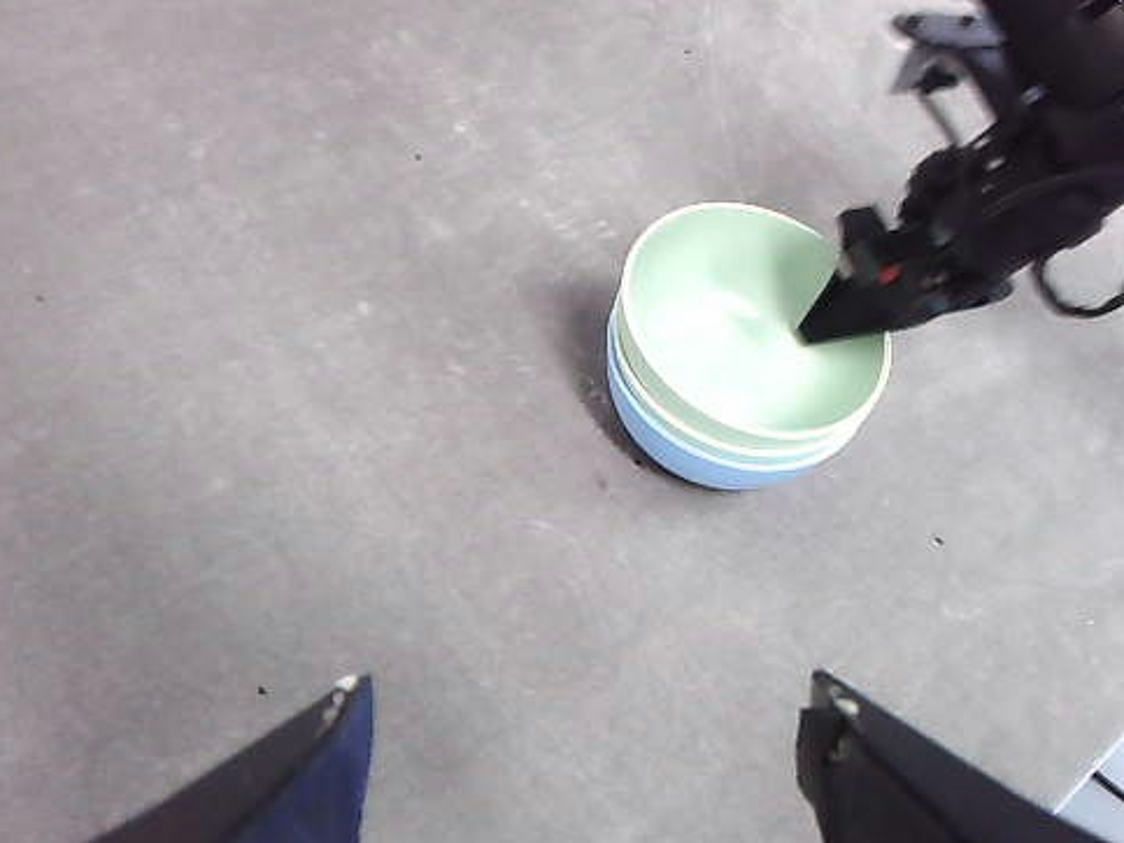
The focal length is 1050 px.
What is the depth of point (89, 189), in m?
0.58
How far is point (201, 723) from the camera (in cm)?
44.1
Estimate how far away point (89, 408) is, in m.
0.51
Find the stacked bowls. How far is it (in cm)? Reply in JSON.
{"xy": [724, 331], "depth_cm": 59.1}
